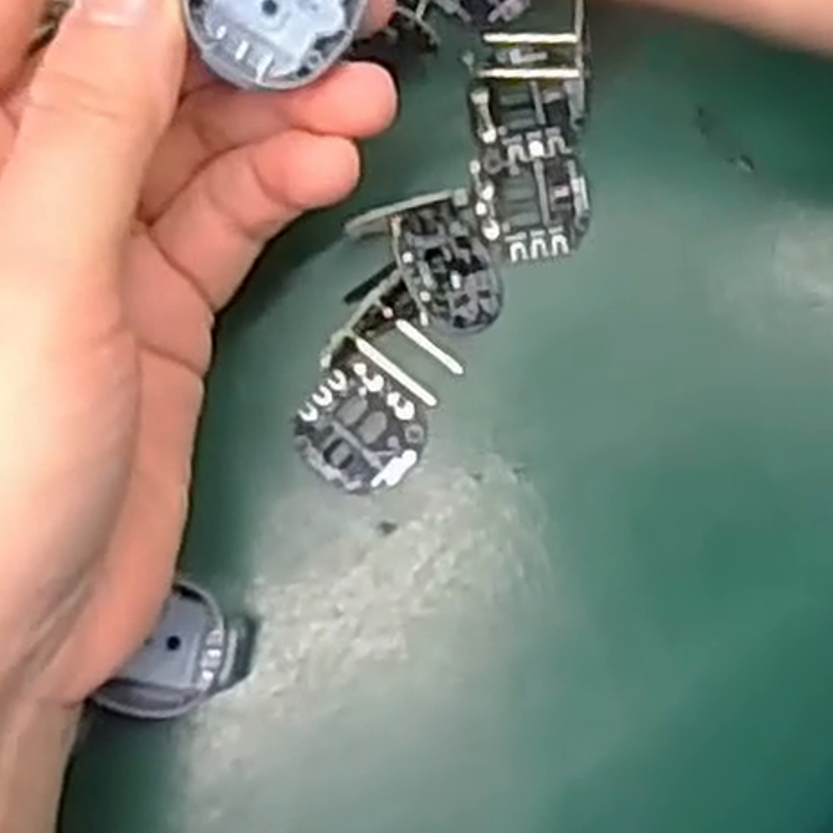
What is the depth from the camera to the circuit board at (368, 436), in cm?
26.4
